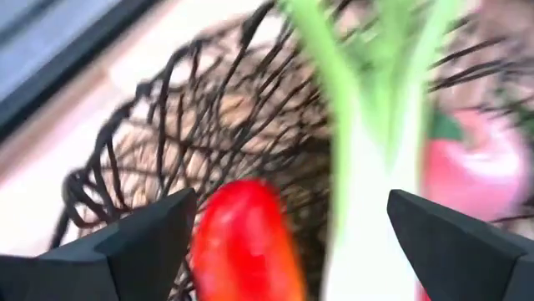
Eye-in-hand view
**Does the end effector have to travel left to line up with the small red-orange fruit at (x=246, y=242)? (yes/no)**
yes

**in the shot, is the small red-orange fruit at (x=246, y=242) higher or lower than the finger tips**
lower

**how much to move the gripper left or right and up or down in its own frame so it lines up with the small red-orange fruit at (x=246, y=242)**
23 mm to the left / 44 mm down

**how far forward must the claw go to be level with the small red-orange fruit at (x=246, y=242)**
about 29 mm

